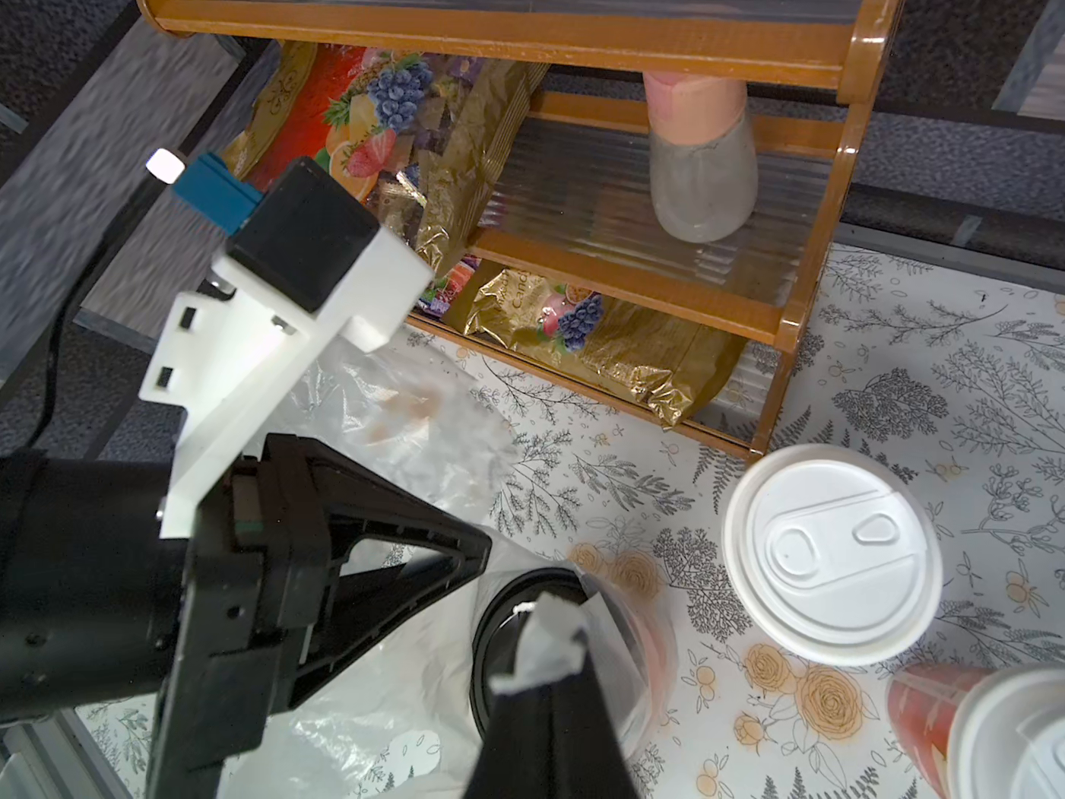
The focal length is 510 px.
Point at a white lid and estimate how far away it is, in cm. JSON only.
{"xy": [832, 550], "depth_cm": 22.5}
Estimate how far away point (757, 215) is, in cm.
32.3
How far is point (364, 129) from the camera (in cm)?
38.3
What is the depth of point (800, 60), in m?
0.187
